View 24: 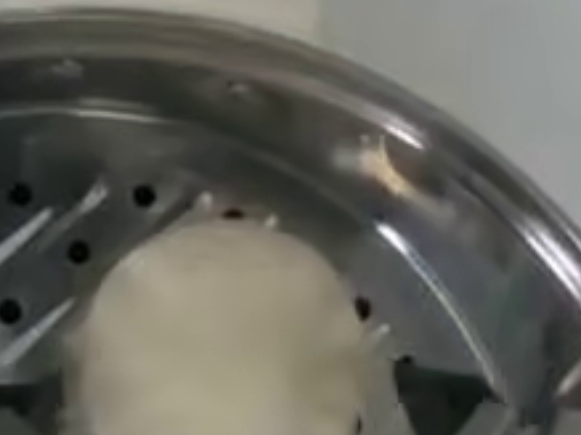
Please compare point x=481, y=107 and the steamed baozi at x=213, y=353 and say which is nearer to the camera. Pretty sure it's the steamed baozi at x=213, y=353.
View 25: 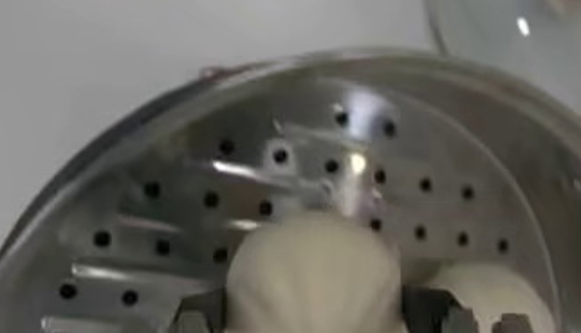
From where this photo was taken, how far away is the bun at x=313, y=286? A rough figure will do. It's about 216 mm away.
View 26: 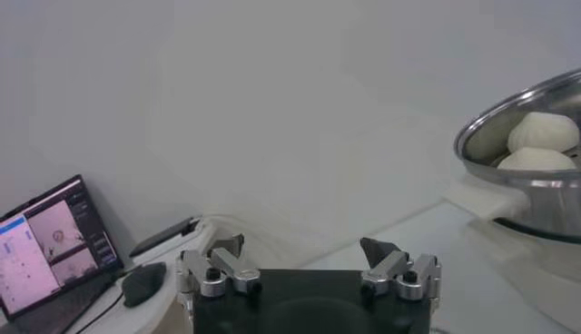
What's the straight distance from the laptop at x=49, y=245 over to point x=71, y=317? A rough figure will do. Approximately 256 mm.
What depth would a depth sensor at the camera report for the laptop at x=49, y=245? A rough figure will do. 727 mm from the camera.
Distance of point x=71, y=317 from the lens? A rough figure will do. Maybe 565 mm.
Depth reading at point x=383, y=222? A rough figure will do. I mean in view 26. About 710 mm from the camera.
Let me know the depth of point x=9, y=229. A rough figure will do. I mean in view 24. Around 233 mm.
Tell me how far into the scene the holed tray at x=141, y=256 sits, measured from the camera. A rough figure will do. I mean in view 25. That's 245 mm.
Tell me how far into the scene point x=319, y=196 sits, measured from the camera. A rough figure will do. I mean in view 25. Close to 269 mm.
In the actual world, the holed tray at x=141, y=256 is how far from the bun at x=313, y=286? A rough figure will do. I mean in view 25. I get 76 mm.
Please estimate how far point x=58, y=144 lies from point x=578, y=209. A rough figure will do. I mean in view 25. Just about 295 mm.
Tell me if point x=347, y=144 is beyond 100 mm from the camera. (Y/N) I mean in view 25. Y
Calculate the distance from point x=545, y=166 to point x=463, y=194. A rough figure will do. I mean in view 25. The distance is about 41 mm.
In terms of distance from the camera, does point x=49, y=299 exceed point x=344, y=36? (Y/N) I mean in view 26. Y
